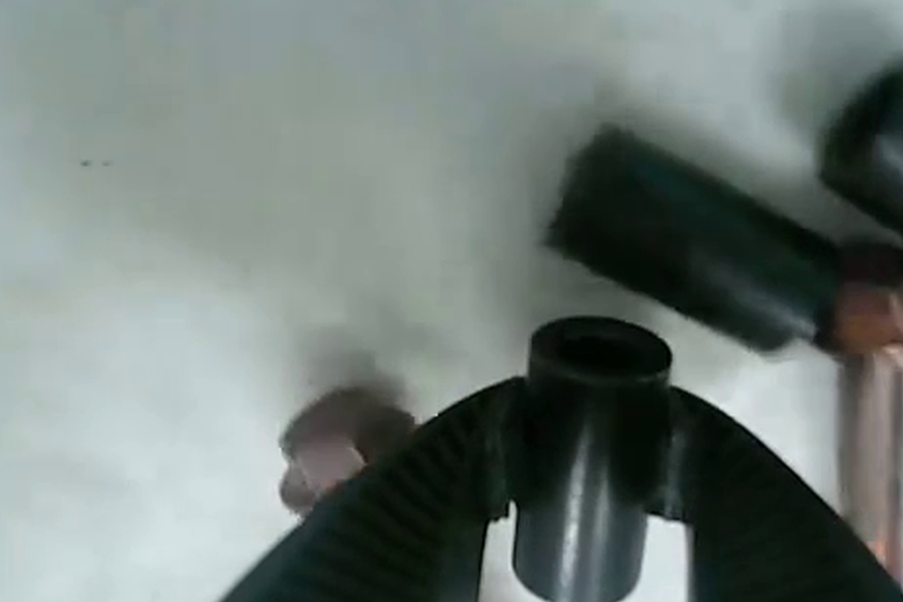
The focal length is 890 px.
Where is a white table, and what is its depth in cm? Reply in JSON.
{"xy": [202, 26], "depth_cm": 12.1}
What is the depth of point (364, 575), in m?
0.091
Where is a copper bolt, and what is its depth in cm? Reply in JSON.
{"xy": [878, 376], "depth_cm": 14.4}
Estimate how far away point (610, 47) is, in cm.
12.5
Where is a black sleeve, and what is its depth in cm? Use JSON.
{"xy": [591, 505], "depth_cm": 11.8}
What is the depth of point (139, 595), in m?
0.159
